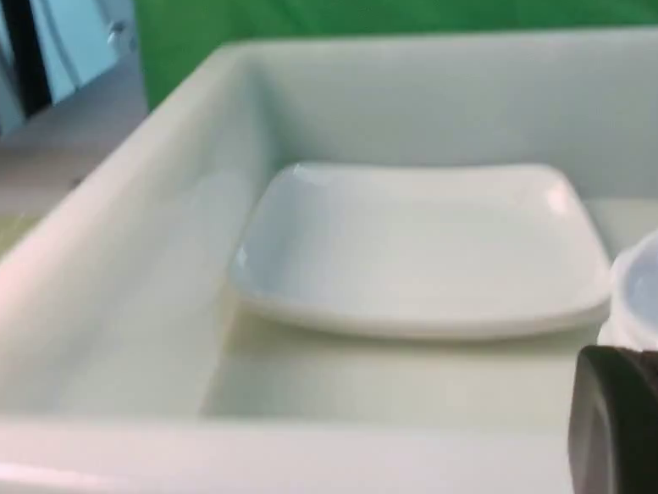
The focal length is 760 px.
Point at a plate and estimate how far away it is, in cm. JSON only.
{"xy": [425, 253], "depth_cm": 51.7}
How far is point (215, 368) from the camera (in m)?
0.423
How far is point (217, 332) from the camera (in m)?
0.432
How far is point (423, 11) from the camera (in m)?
0.624
